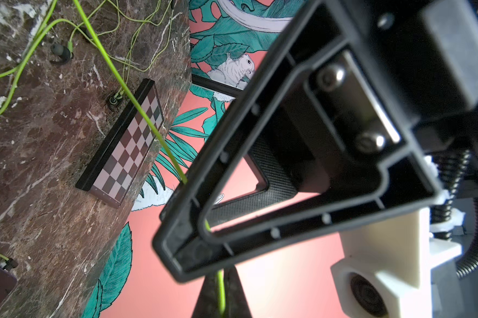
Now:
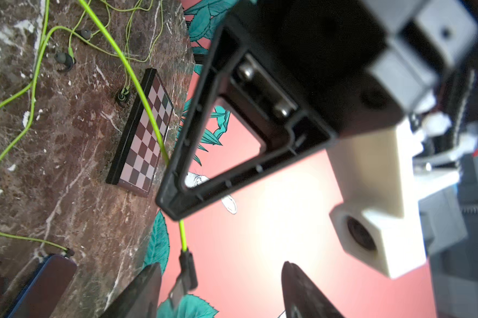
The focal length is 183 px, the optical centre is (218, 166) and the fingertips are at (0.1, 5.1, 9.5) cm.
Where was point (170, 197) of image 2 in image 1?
[179, 240]
